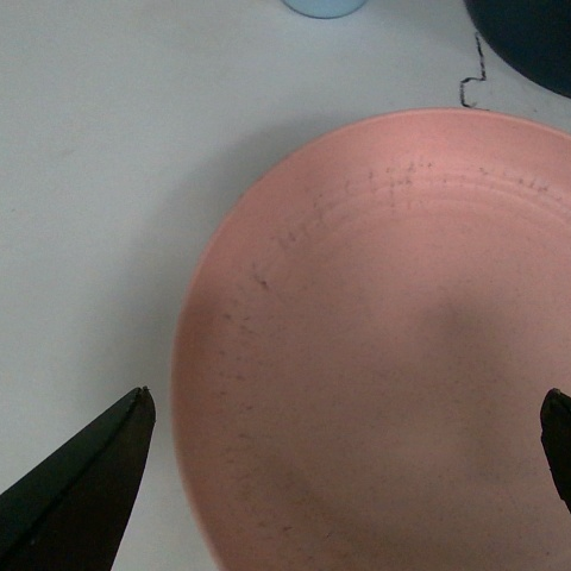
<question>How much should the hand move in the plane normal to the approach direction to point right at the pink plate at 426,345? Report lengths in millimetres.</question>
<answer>47 right, then 50 down</answer>
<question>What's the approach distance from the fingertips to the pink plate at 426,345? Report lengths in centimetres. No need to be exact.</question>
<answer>8</answer>
